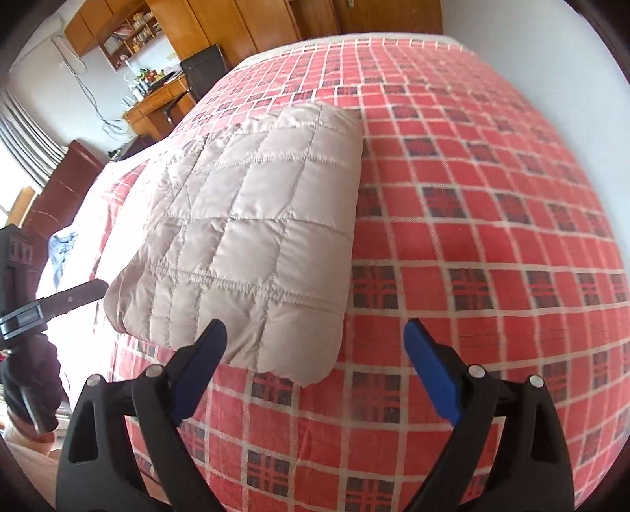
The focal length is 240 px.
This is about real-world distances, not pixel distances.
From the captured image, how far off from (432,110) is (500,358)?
1.203ft

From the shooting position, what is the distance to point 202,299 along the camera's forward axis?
0.152 metres

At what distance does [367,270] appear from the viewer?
0.209 m

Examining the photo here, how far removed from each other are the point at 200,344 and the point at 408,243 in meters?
0.190

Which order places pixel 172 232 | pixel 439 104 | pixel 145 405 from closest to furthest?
pixel 145 405, pixel 172 232, pixel 439 104

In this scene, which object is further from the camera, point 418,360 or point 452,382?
point 418,360

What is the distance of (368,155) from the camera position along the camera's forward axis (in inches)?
10.97

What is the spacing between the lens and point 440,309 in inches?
6.98

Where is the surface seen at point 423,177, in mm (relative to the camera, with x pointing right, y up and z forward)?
(123, 93, 244)

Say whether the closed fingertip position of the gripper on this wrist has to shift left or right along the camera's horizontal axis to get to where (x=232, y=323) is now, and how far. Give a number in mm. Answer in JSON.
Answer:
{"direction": "left", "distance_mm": 54}

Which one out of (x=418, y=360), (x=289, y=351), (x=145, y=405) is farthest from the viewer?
(x=289, y=351)

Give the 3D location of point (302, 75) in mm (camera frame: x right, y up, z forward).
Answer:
(-34, 472, 490)

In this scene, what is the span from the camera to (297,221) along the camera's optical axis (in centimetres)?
16.6

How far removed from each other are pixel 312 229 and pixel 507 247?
192mm

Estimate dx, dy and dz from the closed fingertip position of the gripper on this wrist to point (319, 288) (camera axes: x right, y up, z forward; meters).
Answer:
(0.001, 0.017, 0.022)

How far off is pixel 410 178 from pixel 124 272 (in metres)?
0.312

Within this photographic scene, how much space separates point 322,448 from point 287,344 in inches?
4.02

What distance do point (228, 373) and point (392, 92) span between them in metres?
0.499

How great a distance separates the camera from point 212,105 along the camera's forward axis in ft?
1.779

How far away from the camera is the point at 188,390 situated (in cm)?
6.8

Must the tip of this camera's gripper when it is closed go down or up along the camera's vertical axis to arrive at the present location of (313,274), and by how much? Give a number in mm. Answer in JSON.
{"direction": "up", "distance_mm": 26}

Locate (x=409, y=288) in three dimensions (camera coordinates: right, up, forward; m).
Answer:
(0.079, -0.025, 0.193)

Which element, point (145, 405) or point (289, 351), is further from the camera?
point (289, 351)

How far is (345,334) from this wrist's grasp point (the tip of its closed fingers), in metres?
0.069

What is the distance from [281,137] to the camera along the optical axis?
0.702 feet

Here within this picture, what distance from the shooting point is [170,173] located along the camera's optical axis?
0.224m

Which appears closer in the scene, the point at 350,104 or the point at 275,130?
the point at 275,130
